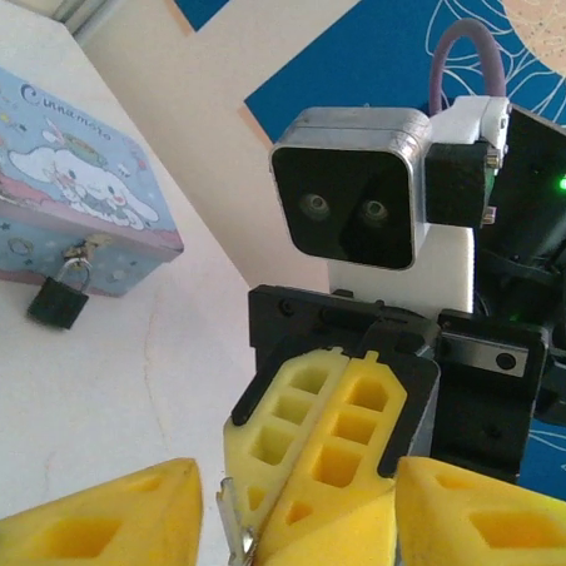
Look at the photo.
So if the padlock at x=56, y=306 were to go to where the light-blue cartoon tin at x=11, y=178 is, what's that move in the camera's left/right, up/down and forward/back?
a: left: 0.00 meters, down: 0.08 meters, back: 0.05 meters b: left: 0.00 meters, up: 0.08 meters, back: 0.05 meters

b: left: 0.00 meters, up: 0.08 meters, back: 0.05 meters

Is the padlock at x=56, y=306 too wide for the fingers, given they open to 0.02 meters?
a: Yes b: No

a: Yes

